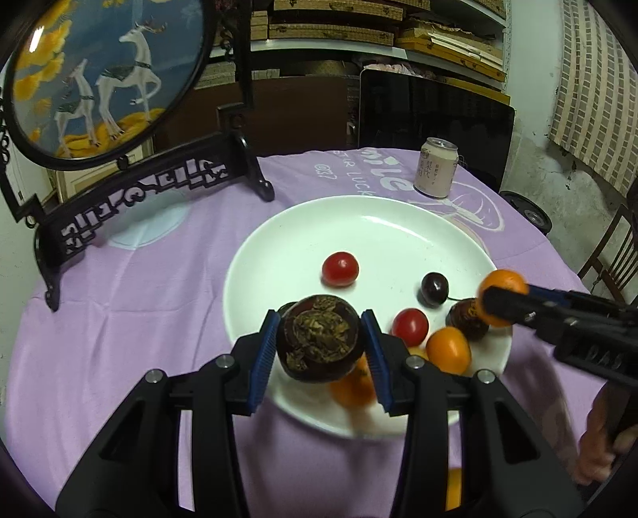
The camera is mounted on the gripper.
Do you think the spot at pixel (494, 164) or the spot at pixel (413, 94) is closer to the camera?
Options: the spot at pixel (413, 94) | the spot at pixel (494, 164)
-> the spot at pixel (413, 94)
Depth estimate for the spot at pixel (347, 102), please.
Options: 0.26 m | 1.64 m | 0.48 m | 0.89 m
-> 0.89 m
what depth is the spot at pixel (301, 144) at
Options: 0.58 m | 0.96 m
-> 0.96 m
Estimate the distance from the camera to the spot at pixel (359, 330).
Options: 0.15 m | 0.10 m
-> 0.10 m
Which of the spot at pixel (274, 60) and the spot at pixel (296, 362) is the camera farther from?
Options: the spot at pixel (274, 60) | the spot at pixel (296, 362)
-> the spot at pixel (274, 60)
